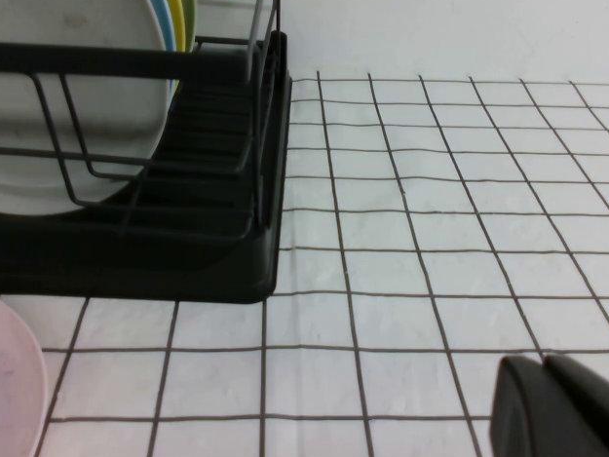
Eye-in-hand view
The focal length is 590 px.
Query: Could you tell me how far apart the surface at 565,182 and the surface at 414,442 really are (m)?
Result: 0.278 metres
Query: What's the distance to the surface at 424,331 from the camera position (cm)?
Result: 35.3 centimetres
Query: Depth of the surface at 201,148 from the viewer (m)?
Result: 0.456 metres
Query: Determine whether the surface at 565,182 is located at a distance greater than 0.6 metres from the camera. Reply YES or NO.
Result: NO
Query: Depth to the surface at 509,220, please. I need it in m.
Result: 0.437 metres
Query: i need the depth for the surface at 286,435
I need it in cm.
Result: 29.8 centimetres
